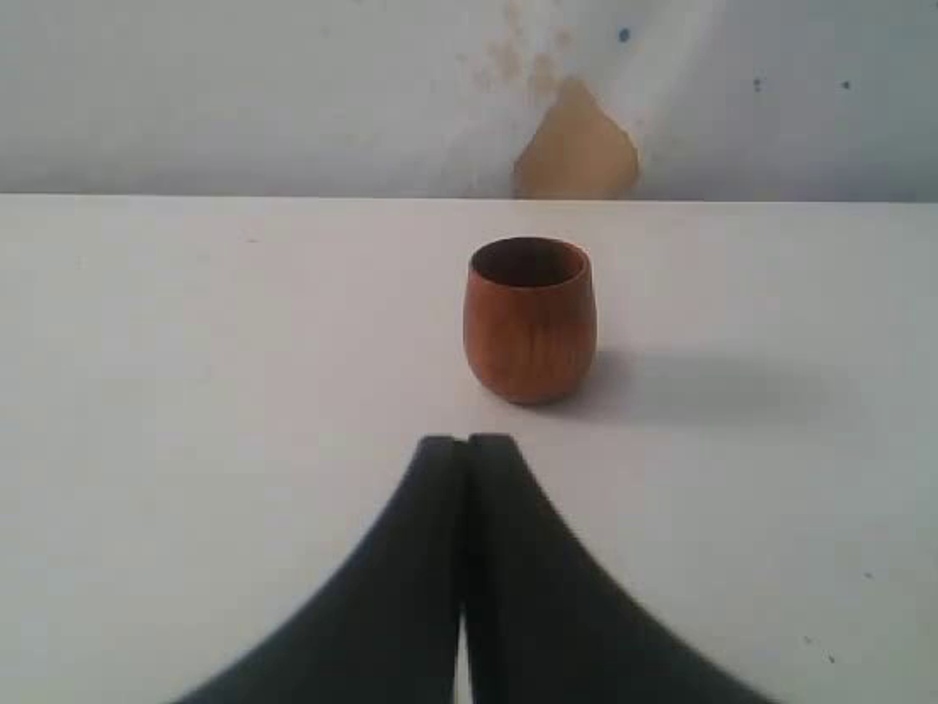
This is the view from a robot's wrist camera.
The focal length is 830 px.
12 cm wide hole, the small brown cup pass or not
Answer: yes
